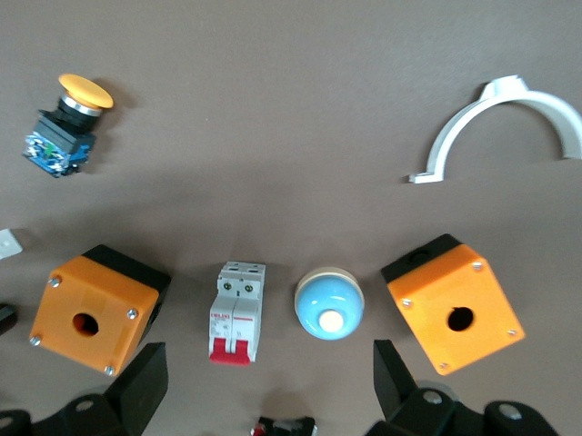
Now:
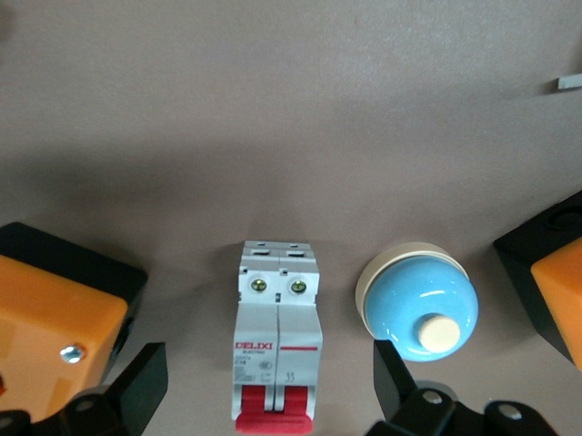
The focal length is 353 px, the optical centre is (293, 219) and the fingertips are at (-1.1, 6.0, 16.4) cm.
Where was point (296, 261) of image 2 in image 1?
[250, 274]
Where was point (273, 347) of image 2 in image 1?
[230, 317]
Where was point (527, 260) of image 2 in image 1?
[389, 280]
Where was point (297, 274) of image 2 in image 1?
[248, 281]
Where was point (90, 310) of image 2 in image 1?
[140, 293]
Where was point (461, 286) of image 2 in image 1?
[349, 294]
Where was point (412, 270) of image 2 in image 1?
[321, 283]
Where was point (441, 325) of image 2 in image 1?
[331, 315]
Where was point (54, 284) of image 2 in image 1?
[123, 279]
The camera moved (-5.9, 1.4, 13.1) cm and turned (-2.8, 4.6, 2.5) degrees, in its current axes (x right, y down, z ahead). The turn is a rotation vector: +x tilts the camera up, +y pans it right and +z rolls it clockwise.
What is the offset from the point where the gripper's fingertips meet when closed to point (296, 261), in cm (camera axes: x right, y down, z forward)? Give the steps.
Same point in image 1: (250, 274)
Lens distortion: small
With the camera's turn undone = (250, 274) rotated by (2.8, -4.6, -2.5) degrees = (223, 259)
Shift in x = 223 − 296 = -73 px
Pixels from centre = 223 − 293 = -70 px
Depth = (focal length × move right − pixels from centre × move ahead) / shift = (353 × (-5.9) − (-70) × 13.1) / (-73) = (-2082.7 − (-917)) / (-73) = -1165.7 / (-73) = 16.0 cm
Right of the camera = (x − centre x) × depth / focal length = (296 − 293) × 16.0 / 353 = 0.1 cm
Down from the camera = (y − centre y) × depth / focal length = (261 − 219) × 16.0 / 353 = 1.9 cm
Offset = (right, down, depth) − fingertips = (0.1, 1.9, 16.0) − (-1.1, 6.0, 16.4) = (1.2, -4.1, -0.4) cm
Is that point where the fingertips would close? no
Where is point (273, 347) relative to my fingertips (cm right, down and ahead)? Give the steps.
Same point in image 1: (230, 317)
Lens distortion: small
With the camera's turn undone = (230, 317) rotated by (2.8, -4.6, -2.5) degrees = (205, 303)
Shift in x = 205 − 273 = -68 px
Pixels from centre = 205 − 293 = -88 px
Depth = (focal length × move right − pixels from centre × move ahead) / shift = (353 × (-5.9) − (-88) × 13.1) / (-68) = (-2082.7 − (-1152.8)) / (-68) = -929.9 / (-68) = 13.7 cm
Right of the camera = (x − centre x) × depth / focal length = (273 − 293) × 13.7 / 353 = -0.8 cm
Down from the camera = (y − centre y) × depth / focal length = (347 − 219) × 13.7 / 353 = 5.0 cm
Offset = (right, down, depth) − fingertips = (-0.8, 5.0, 13.7) − (-1.1, 6.0, 16.4) = (0.3, -1.0, -2.7) cm
Is that point where the fingertips would close? maybe
